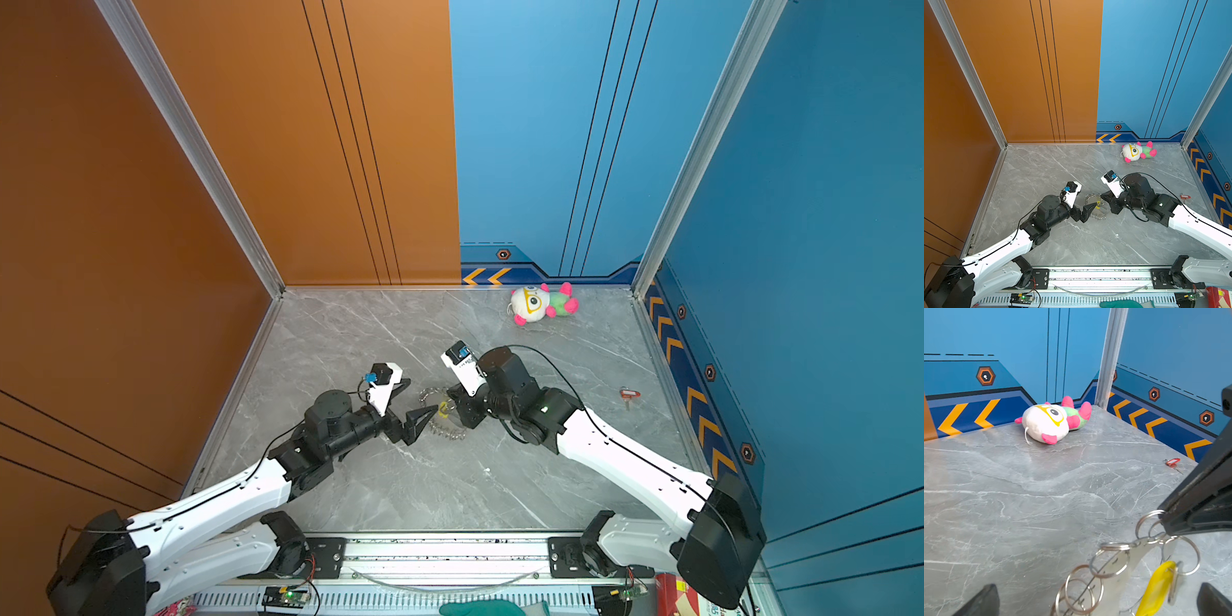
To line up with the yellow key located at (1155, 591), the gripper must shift right.
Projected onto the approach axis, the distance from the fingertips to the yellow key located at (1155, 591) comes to 2.4 cm.
